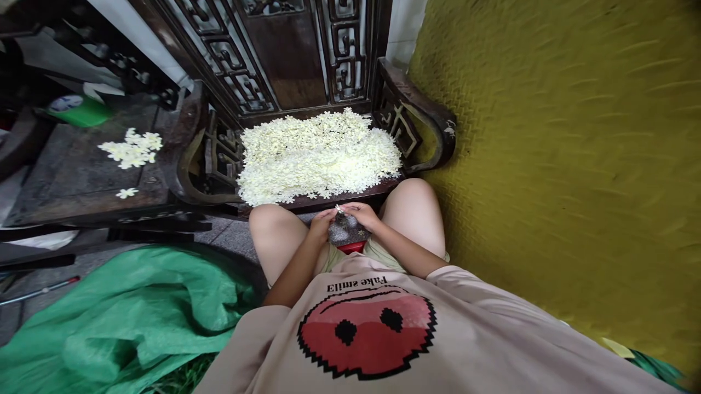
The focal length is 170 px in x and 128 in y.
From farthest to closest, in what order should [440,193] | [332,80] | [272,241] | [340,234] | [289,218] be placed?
[340,234] → [332,80] → [440,193] → [289,218] → [272,241]

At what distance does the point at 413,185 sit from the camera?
44.9 centimetres

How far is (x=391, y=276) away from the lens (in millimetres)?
340

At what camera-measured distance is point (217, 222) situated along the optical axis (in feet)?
2.958

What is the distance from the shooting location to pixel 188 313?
15.42 inches

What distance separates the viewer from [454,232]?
1.538 ft

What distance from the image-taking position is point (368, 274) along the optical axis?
0.345 m

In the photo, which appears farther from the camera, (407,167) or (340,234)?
(340,234)

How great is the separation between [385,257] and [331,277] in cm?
14.0

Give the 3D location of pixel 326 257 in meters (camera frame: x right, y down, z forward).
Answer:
(-0.046, 0.192, 0.419)

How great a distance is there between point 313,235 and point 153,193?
0.391 meters

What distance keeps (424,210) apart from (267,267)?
0.411m

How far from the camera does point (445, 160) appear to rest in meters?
0.403

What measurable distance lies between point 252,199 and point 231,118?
16.25 inches

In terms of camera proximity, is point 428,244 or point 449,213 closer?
point 428,244

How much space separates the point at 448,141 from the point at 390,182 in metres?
0.261

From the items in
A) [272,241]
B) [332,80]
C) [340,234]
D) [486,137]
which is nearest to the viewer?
[486,137]

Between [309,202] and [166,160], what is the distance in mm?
354

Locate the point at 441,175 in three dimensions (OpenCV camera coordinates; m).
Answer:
(0.269, -0.083, 0.485)

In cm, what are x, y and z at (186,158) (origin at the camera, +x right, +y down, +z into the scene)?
(-34.3, -11.1, 37.2)

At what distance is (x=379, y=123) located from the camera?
0.686 metres

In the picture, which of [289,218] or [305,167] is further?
[305,167]

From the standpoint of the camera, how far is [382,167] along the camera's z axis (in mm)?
604
